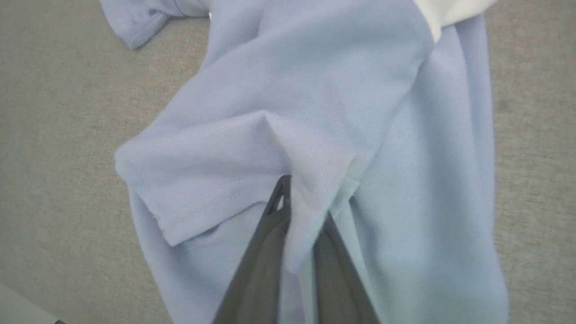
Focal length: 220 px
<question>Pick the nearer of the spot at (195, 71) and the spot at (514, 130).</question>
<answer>the spot at (514, 130)</answer>
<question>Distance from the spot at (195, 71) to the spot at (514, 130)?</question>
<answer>20.2 centimeters</answer>
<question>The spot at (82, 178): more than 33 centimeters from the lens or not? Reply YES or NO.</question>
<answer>NO</answer>
